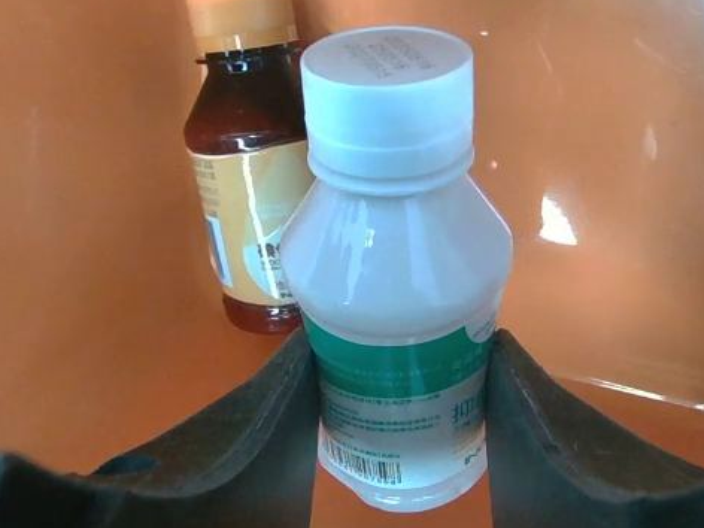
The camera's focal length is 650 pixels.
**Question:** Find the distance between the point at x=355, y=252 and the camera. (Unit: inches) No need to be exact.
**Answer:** 4

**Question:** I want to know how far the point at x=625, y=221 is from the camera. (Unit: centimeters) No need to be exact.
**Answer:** 20

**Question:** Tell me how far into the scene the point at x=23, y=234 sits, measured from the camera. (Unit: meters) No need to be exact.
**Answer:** 0.17

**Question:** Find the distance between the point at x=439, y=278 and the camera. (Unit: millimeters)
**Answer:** 112

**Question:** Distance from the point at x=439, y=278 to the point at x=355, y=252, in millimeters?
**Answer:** 15

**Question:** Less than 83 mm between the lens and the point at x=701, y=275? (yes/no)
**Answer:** No.

